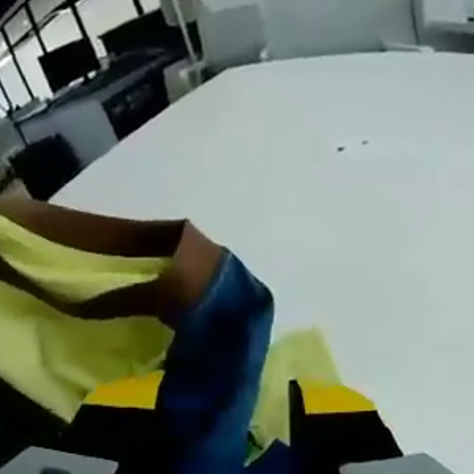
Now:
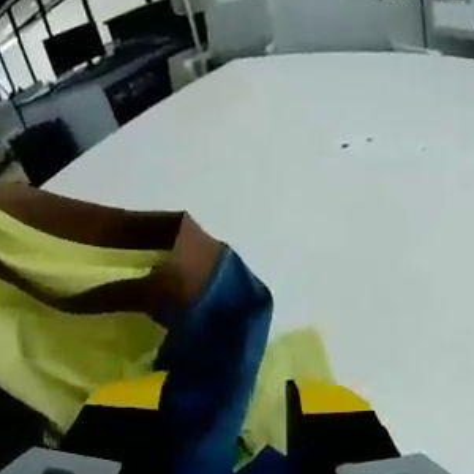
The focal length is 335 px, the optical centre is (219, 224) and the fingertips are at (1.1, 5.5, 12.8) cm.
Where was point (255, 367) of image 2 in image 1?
[259, 366]
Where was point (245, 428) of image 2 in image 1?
[253, 424]
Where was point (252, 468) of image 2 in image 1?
[262, 462]
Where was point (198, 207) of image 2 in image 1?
[198, 216]
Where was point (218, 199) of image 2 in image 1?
[218, 207]
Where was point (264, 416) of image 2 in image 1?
[271, 413]
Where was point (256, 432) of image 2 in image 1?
[265, 427]
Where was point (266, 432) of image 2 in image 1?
[274, 427]
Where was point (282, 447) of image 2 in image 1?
[287, 445]
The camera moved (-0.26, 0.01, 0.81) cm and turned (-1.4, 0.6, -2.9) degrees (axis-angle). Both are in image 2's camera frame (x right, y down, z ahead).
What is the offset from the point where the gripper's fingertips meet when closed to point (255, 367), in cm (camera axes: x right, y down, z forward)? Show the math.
Match in image 1: (259, 366)
Lens distortion: too large to triangulate
Depth by eye ≈ 12.7 cm
Right of the camera ≈ 1.4 cm
Down from the camera ≈ 5.8 cm
Offset = (right, down, depth) - fingertips = (1.4, 5.8, 12.7) - (1.1, 5.5, 12.8) = (0.3, 0.3, -0.1) cm
Between the fingers? yes
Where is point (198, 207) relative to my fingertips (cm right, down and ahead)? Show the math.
Match in image 1: (198, 216)
Lens distortion: small
With the camera's turn undone = (198, 216) rotated by (1.4, -0.6, 2.9) degrees = (195, 207)
Parallax in x = 195 - 198 = -3 px, too small to triangulate
Depth by eye ≈ 34.6 cm
Right of the camera = (x - centre x) × depth / focal length = (198 - 219) × 34.6 / 335 = -2.2 cm
Down from the camera = (y - centre y) × depth / focal length = (207 - 224) × 34.6 / 335 = -1.8 cm
Offset = (right, down, depth) - fingertips = (-2.2, -1.8, 34.6) - (1.1, 5.5, 12.8) = (-3.3, -7.3, 21.8) cm
Between the fingers? no
